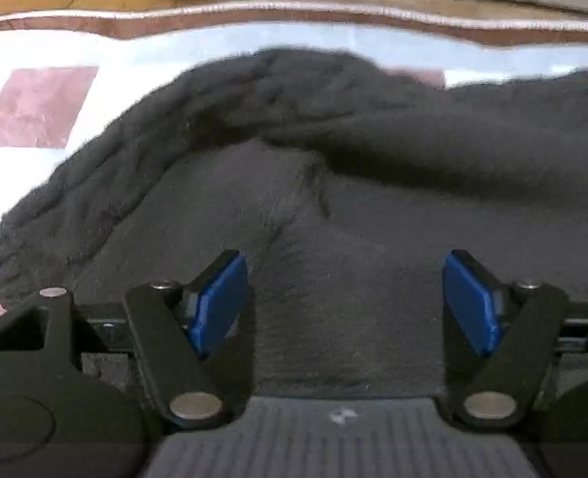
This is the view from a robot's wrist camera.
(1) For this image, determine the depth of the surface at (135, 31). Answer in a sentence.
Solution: The distance from the camera to the surface at (135, 31) is 273 millimeters.
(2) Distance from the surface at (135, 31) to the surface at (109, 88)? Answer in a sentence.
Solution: A string stretched from the surface at (109, 88) to the surface at (135, 31) would measure 51 millimeters.
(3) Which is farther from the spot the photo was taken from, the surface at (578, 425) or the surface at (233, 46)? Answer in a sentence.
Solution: Ranking the surface at (578, 425) and the surface at (233, 46) by depth, the farther comes out as the surface at (233, 46).
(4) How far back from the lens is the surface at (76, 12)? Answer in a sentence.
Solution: Looking through the camera, the surface at (76, 12) is about 287 millimeters away.
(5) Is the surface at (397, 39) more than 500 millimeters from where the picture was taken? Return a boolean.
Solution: false
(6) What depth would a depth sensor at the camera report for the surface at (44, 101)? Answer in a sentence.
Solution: The surface at (44, 101) sits 243 millimeters from the camera.
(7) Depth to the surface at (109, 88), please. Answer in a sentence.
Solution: From where the picture was taken, the surface at (109, 88) is about 247 millimeters away.
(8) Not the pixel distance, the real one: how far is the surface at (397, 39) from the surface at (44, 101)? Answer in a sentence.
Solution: Measured point to point, the surface at (397, 39) and the surface at (44, 101) are 203 millimeters apart.
